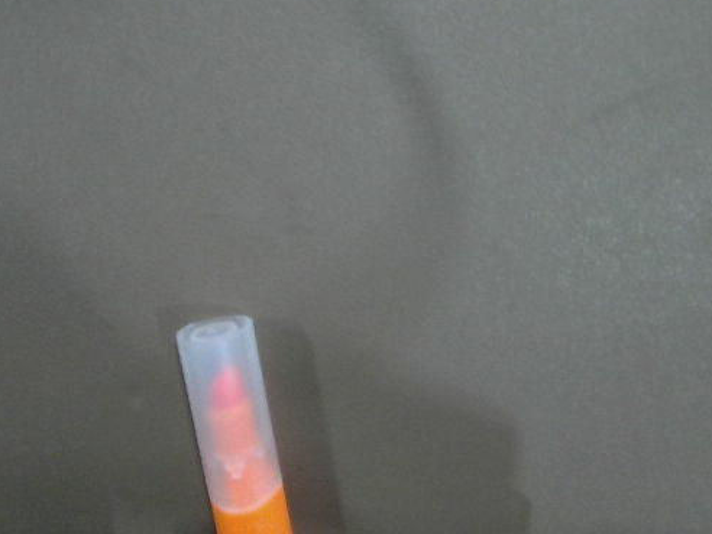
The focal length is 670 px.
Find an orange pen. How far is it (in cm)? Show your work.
Position in the image: (217, 349)
Endpoints: (196, 436), (269, 422)
Size in the image = sqrt((269 - 196)^2 + (436 - 422)^2) = 74 px
True size ≈ 1.5 cm
Distance = focal length * true size / size in the image = 670 * 1.5 / 74 = 13.6 cm
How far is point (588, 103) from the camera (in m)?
0.14
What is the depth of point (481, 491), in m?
0.15
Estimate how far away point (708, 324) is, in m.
0.14
